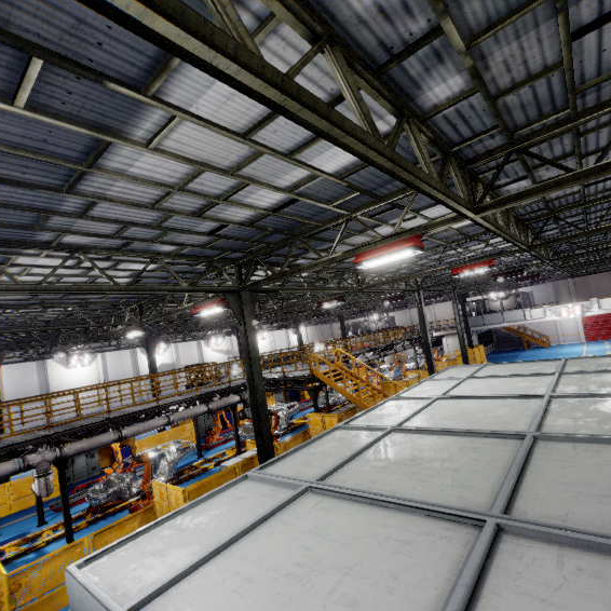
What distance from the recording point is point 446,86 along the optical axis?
4754 mm

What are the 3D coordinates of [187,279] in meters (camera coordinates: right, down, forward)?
(-4.60, -1.00, 13.74)

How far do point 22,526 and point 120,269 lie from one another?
526 inches

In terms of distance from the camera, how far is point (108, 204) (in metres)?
6.68

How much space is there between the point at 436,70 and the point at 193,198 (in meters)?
4.67

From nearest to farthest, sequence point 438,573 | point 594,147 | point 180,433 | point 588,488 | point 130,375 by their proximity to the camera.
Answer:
point 438,573 < point 588,488 < point 594,147 < point 180,433 < point 130,375

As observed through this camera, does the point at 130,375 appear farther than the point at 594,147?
Yes

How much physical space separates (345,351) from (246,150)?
16.0 m

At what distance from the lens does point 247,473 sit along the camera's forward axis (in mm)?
4358

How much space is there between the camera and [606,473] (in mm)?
2958

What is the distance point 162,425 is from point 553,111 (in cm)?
1632

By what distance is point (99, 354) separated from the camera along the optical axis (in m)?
35.7

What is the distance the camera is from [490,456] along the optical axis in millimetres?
3732

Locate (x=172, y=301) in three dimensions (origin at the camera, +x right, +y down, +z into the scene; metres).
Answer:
(-6.90, -0.16, 18.21)

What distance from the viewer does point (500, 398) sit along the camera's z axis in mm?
5986

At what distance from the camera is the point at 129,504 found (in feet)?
49.8

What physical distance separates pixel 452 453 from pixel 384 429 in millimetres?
1412

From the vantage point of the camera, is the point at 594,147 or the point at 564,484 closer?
the point at 564,484

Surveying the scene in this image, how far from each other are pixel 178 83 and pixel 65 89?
117 centimetres

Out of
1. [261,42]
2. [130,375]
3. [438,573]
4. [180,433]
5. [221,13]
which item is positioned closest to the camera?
[438,573]

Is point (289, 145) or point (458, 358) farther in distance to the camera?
point (458, 358)

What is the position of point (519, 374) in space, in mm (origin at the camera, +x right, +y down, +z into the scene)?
(4816, 1549, 7532)

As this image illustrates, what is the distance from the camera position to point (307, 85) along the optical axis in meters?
4.36
